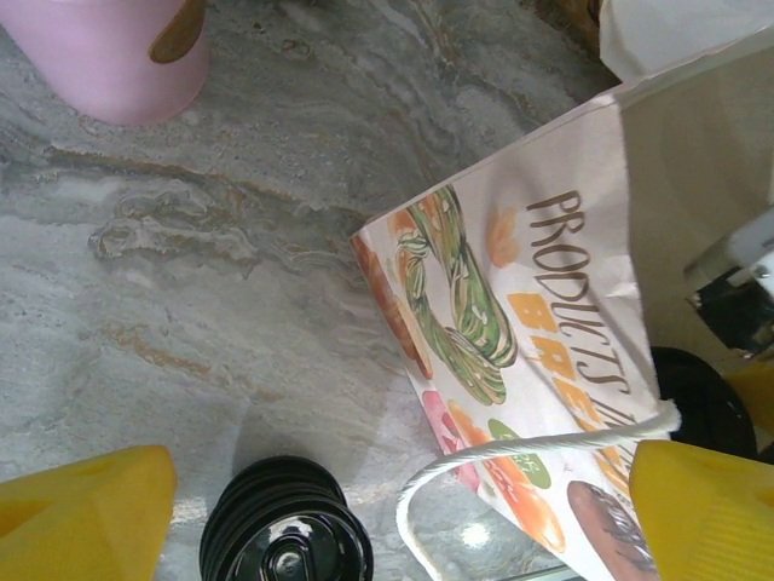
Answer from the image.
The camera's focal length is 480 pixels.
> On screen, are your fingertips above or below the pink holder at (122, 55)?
below
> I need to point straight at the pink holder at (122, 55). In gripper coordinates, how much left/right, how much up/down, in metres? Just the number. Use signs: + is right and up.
[-0.137, 0.077]
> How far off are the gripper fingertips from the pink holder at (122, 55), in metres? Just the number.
0.247
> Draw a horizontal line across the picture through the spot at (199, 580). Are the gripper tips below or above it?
above
